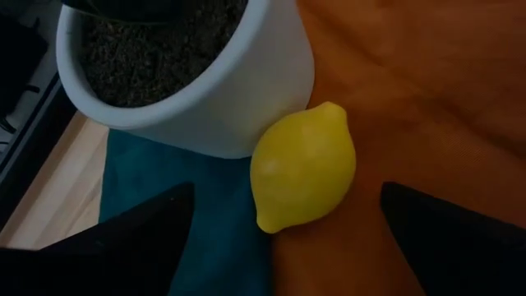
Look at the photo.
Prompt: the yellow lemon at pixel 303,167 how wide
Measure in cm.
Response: 4.5 centimeters.

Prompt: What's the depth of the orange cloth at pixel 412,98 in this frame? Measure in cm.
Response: 11.6 centimeters.

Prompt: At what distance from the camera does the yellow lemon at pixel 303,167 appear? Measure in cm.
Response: 10.4 centimeters.

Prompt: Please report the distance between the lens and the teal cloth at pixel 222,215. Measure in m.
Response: 0.143 meters.

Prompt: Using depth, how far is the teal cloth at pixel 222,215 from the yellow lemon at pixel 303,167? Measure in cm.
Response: 6.1 centimeters.

